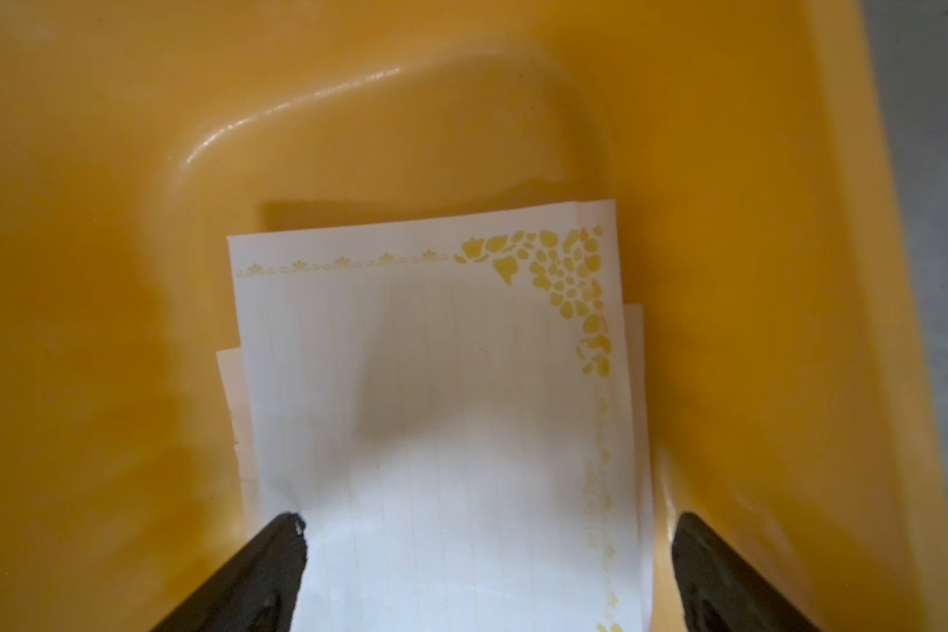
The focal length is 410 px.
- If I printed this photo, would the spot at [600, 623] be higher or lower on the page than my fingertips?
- lower
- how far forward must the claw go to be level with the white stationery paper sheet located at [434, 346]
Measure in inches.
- 1.3 in
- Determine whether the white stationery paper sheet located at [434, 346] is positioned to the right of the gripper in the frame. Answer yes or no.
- no
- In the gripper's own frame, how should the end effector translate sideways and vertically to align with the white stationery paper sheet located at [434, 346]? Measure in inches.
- 0.5 in left and 1.1 in up
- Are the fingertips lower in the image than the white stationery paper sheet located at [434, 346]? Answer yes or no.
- yes
